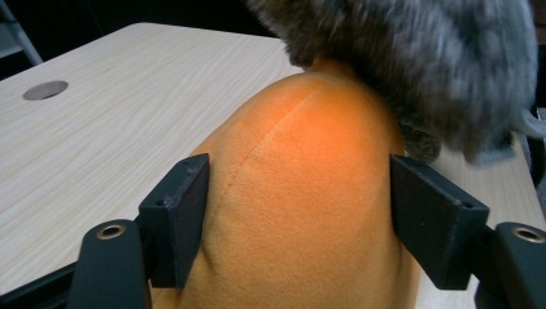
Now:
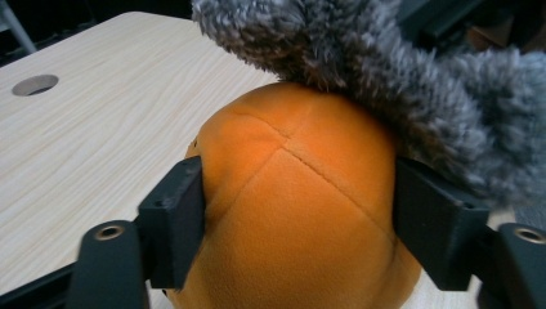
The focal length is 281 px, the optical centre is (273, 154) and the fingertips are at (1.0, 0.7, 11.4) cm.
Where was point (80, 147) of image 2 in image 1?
[88, 145]
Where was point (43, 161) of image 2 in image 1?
[51, 160]
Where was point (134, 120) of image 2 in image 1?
[142, 119]
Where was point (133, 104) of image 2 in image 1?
[141, 105]
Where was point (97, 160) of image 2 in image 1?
[104, 157]
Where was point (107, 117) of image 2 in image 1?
[115, 117]
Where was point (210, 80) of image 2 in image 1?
[218, 80]
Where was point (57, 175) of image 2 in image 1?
[64, 172]
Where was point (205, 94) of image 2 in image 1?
[213, 93]
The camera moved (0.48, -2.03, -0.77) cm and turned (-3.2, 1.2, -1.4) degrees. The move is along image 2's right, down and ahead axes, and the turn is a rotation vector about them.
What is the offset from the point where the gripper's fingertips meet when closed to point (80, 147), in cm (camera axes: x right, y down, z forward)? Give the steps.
In image 1: (88, 145)
Lens distortion: small
Without the rotation = (88, 145) rotated by (3.2, -1.2, 1.4) degrees = (79, 124)
Disparity in y = 124 - 147 = -23 px
Pixels from centre = 124 - 154 = -30 px
Depth = (focal length × move down - pixels from centre × move ahead) / disparity = (281 × (-2.03) - (-30) × (-0.77)) / (-23) = (-570.43 - 23.1) / (-23) = -593.53 / (-23) = 25.8 cm
Right of the camera ≈ -17.9 cm
Down from the camera ≈ -0.7 cm
Offset = (right, down, depth) - fingertips = (-17.9, -0.7, 25.8) - (1.0, 0.7, 11.4) = (-18.9, -1.4, 14.4) cm
Between the fingers? no
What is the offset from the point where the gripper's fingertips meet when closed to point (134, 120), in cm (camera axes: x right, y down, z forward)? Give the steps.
In image 1: (142, 119)
Lens distortion: small
Without the rotation = (142, 119) rotated by (3.2, -1.2, 1.4) degrees = (135, 99)
Disparity in y = 99 - 120 = -21 px
Pixels from centre = 99 - 154 = -55 px
Depth = (focal length × move down - pixels from centre × move ahead) / disparity = (281 × (-2.03) - (-55) × (-0.77)) / (-21) = (-570.43 - 42.35) / (-21) = -612.78 / (-21) = 29.2 cm
Right of the camera = (x - centre x) × depth / focal length = (134 - 273) × 29.2 / 281 = -14.4 cm
Down from the camera = (y - centre y) × depth / focal length = (120 - 154) × 29.2 / 281 = -3.5 cm
Offset = (right, down, depth) - fingertips = (-14.4, -3.5, 29.2) - (1.0, 0.7, 11.4) = (-15.4, -4.2, 17.8) cm
Between the fingers? no
